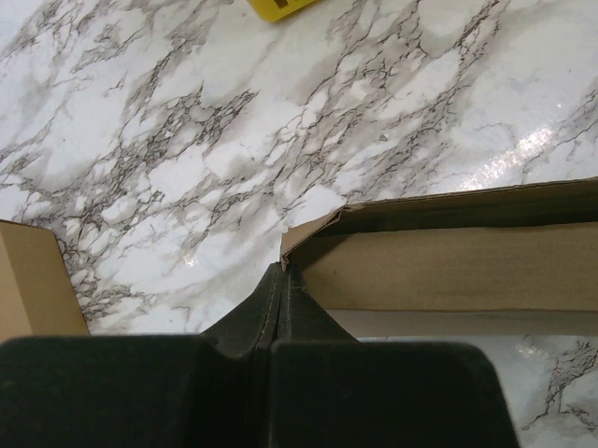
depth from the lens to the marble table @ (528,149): 25 cm.
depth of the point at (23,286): 29 cm.
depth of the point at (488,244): 13 cm.
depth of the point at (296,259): 15 cm.
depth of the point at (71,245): 35 cm.
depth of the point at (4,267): 30 cm.
